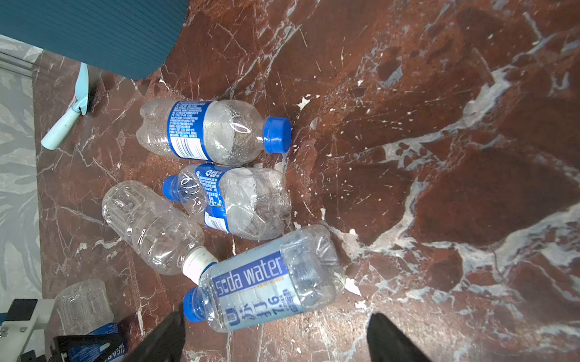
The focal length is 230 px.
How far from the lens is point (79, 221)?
41.9 cm

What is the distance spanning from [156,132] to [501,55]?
27.5cm

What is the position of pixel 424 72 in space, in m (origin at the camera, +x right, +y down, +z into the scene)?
(0.100, -0.075, 0.186)

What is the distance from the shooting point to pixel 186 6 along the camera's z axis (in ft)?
1.001

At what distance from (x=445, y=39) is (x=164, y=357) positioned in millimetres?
241

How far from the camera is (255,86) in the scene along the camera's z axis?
253mm

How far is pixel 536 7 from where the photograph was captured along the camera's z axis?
16.2cm

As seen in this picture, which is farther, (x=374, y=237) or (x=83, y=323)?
(x=83, y=323)

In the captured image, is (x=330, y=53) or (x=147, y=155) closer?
(x=330, y=53)

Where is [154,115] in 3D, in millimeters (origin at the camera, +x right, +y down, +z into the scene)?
(-132, -60, 220)

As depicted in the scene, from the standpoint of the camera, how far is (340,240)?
0.204m

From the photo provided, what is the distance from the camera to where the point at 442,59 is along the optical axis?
0.595ft

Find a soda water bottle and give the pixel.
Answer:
[273,279]

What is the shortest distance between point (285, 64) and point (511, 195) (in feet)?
0.670

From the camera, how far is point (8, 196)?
52.4cm

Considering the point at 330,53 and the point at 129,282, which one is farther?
the point at 129,282

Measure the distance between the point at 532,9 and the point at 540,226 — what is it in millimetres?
127

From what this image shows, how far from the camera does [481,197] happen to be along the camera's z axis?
16.6 cm
